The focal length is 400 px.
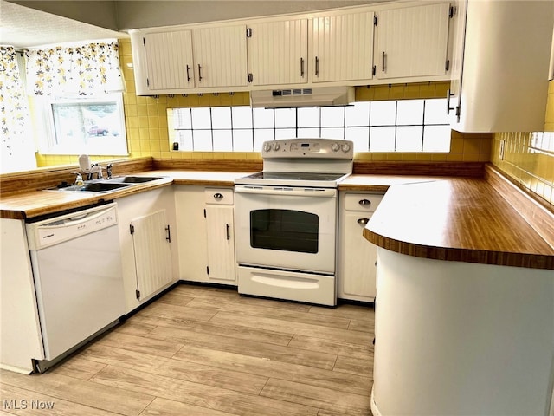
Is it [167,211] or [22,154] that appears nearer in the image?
[167,211]

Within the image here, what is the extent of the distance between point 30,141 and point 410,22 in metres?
4.01

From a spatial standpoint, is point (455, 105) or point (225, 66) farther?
point (225, 66)

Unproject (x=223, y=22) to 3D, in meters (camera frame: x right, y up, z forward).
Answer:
(-0.42, 1.47, 3.17)

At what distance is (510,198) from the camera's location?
6.45 feet

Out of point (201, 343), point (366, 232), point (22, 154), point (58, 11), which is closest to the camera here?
point (366, 232)

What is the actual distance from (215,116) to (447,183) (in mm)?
2160

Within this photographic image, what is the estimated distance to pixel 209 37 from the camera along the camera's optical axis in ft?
10.5

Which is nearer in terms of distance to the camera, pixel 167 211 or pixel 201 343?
pixel 201 343

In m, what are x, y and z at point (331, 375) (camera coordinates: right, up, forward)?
(0.29, -0.89, 2.12)

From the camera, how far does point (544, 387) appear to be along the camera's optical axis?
128cm

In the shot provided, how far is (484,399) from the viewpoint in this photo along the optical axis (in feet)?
4.43

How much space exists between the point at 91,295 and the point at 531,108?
2415 millimetres

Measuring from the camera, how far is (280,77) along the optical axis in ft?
10.1

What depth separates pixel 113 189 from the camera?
9.35 ft

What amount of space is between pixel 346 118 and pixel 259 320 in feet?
5.89

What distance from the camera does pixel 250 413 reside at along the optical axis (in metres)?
1.84

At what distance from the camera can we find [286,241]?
2.94 metres

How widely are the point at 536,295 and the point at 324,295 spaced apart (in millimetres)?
1756

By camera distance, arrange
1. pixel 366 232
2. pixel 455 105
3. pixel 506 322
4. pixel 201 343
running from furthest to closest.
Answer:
pixel 201 343, pixel 455 105, pixel 366 232, pixel 506 322

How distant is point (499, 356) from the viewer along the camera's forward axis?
1.31m

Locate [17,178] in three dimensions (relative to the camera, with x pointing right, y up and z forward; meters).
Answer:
(-1.64, 0.19, 2.53)

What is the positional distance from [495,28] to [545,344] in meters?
1.07
